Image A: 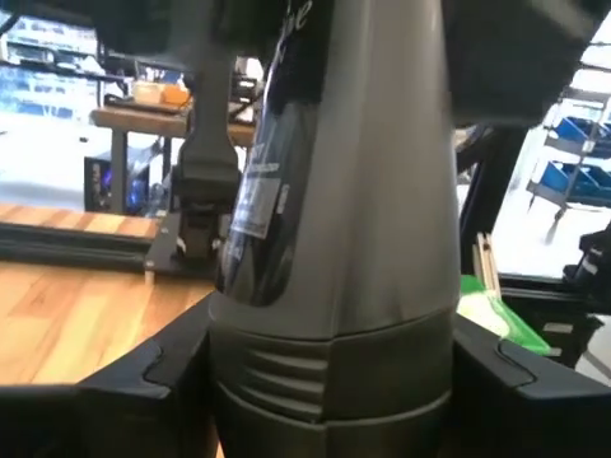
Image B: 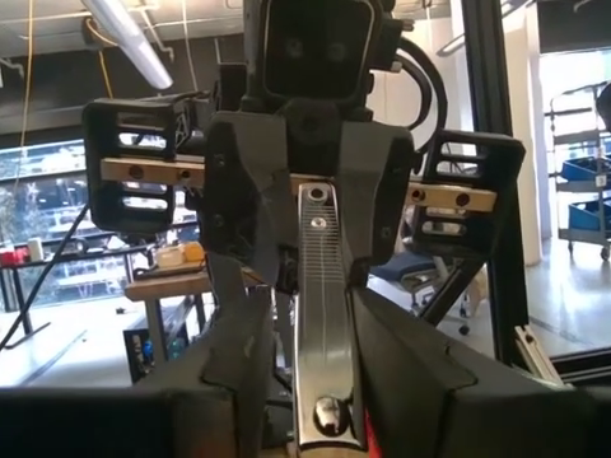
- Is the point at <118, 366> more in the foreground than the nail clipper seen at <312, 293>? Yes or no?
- No
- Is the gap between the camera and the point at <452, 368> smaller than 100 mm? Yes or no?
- Yes
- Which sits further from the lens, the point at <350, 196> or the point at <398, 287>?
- The point at <398, 287>
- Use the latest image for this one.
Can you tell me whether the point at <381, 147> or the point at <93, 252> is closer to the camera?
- The point at <381, 147>
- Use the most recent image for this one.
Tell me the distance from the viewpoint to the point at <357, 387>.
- Around 87 mm
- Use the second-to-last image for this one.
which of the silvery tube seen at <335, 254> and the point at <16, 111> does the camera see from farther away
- The point at <16, 111>
